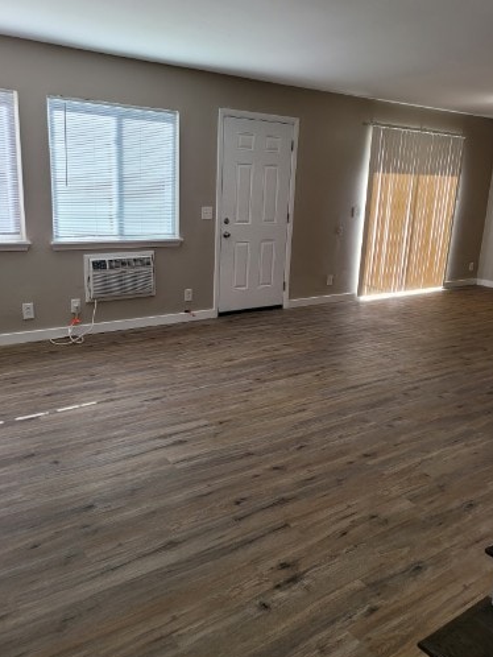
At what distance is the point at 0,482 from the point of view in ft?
8.00

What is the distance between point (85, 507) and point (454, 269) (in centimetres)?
708

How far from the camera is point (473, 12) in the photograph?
2921 millimetres

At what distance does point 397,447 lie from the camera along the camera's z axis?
2.90 meters

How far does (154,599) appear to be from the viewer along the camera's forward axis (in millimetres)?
1790

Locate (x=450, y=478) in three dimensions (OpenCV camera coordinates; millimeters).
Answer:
(1042, 764, 2618)

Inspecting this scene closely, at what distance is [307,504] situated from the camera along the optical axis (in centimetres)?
235

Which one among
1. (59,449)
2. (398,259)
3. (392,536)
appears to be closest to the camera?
(392,536)

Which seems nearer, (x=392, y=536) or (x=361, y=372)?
(x=392, y=536)

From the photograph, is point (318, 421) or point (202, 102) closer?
point (318, 421)

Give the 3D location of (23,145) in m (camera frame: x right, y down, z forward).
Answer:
(-1.83, -1.49, 3.98)

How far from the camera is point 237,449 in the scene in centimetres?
283

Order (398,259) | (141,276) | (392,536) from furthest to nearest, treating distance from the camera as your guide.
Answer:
1. (398,259)
2. (141,276)
3. (392,536)

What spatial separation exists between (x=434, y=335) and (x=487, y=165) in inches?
158

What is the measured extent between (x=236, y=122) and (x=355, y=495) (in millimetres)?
4008

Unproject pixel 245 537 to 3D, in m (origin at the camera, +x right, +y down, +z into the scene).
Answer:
(0.00, 0.87, 2.12)

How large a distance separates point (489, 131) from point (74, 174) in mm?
6312

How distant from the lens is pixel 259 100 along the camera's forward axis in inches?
204

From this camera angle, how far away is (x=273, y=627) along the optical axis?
5.57 feet

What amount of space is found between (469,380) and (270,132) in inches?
128

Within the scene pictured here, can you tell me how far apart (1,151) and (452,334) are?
180 inches

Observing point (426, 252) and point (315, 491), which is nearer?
point (315, 491)

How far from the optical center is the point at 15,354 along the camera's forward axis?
4127 millimetres
